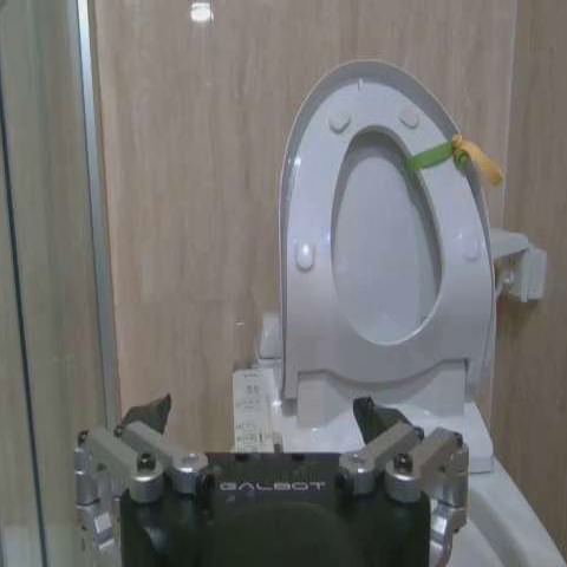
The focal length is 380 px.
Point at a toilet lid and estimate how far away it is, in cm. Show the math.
Pixel: (388, 280)
Opposite edges: (281, 230), (487, 225)
Apparent size = sqrt((487 - 281)^2 + (230 - 225)^2) = 206 px
Actual size: about 37.9 cm
Depth = focal length * actual size / apparent size = 380 * 37.9 / 206 = 69.9 cm
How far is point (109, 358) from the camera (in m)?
0.780
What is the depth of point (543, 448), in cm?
95.2
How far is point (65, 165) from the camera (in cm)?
77.3
